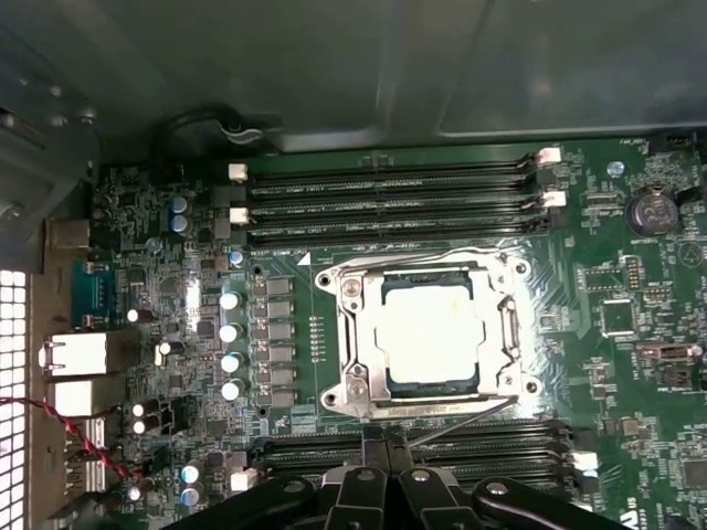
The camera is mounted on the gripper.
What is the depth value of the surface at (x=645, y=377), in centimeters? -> 20.5 cm.
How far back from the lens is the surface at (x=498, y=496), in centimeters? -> 10.2 cm.
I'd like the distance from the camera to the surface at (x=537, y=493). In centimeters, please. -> 10.1 cm.
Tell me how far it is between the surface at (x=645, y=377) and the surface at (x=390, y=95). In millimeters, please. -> 175 mm.
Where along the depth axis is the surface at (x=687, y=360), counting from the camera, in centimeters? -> 20.3 cm.
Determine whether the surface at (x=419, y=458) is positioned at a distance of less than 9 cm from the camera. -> No.
